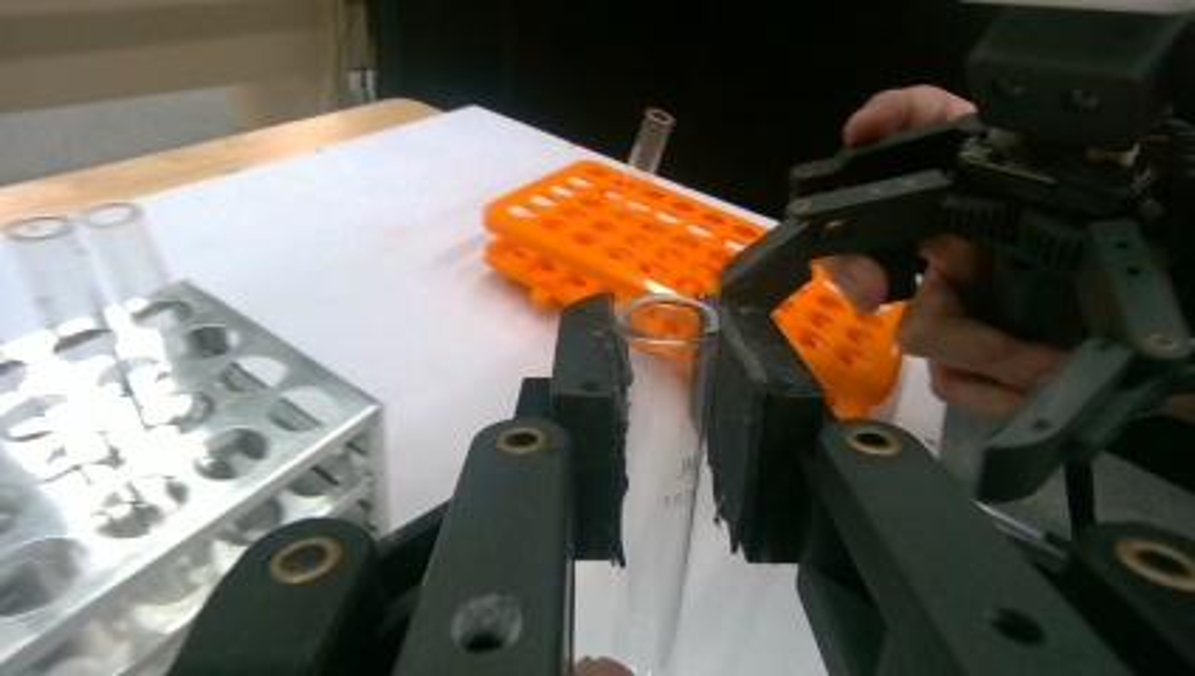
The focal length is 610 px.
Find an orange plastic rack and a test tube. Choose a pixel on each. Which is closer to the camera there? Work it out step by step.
Orange plastic rack: at (598, 232), depth ≈ 36.0 cm
Test tube: at (122, 246), depth ≈ 18.5 cm
Comparison: 18.5 < 36.0
Closer to the camera: test tube
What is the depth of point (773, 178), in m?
1.10
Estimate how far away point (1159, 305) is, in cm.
14.1
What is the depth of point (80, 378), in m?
0.18
